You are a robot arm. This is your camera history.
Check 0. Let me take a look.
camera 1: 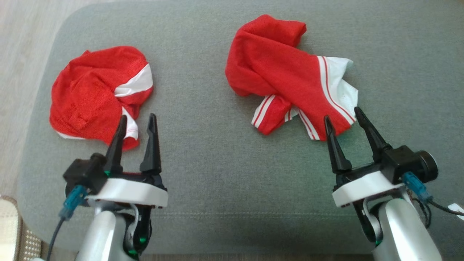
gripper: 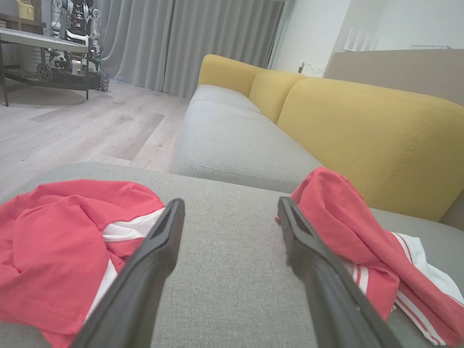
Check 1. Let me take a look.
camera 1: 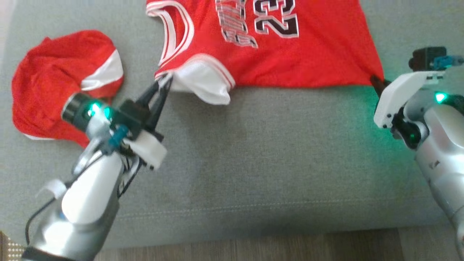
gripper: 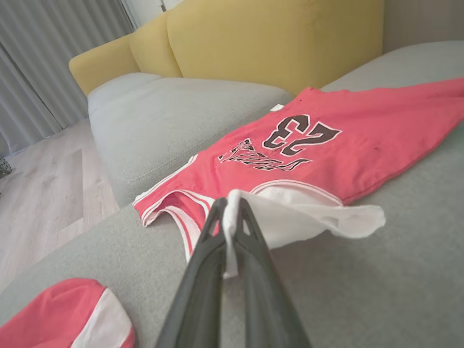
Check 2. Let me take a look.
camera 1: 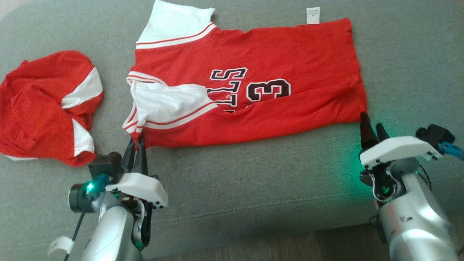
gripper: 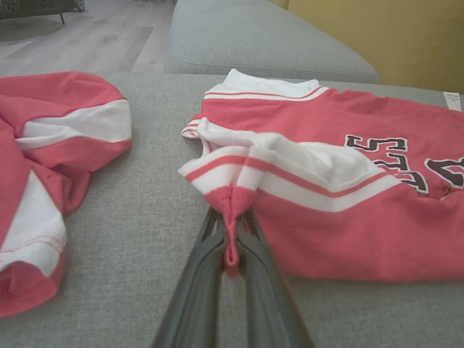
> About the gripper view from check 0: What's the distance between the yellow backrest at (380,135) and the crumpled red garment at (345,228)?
58.8 centimeters
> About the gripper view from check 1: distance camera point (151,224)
31.1 centimeters
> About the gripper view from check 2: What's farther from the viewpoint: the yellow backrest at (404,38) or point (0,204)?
the yellow backrest at (404,38)
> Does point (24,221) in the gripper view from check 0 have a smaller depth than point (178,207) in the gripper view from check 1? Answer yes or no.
yes
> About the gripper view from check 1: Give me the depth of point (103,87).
185.0 centimeters
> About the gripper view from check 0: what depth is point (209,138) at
81.2 centimeters
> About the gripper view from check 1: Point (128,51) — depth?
211.4 centimeters
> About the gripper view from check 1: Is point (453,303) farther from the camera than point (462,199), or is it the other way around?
point (462,199)
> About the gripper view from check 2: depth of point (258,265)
7.0 centimeters
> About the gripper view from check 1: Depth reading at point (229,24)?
80.2 centimeters
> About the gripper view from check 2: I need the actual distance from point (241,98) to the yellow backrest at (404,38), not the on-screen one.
56.2 centimeters
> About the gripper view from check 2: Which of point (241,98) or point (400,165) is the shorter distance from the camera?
point (400,165)
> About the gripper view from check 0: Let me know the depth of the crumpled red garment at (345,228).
27.4 centimeters
